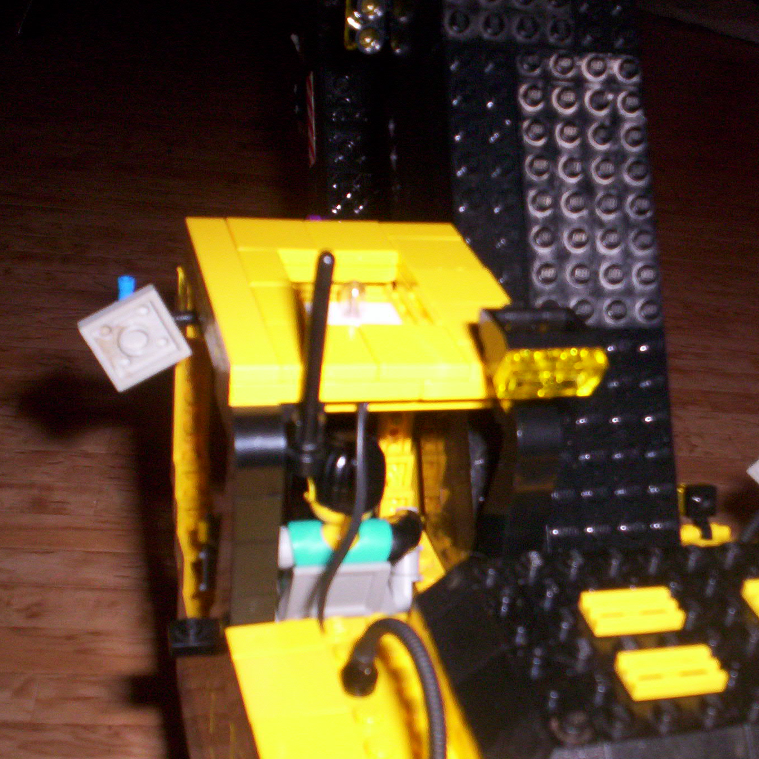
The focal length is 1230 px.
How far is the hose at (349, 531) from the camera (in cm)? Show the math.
Edge pixels: (368, 415), (320, 628)
Physical size ~ 3.7 cm
Size in the image = sqrt((368 - 320)**2 + (628 - 415)**2) = 218 px
Depth = focal length * physical size / size in the image = 1230 * 3.7 / 218 = 20.9 cm
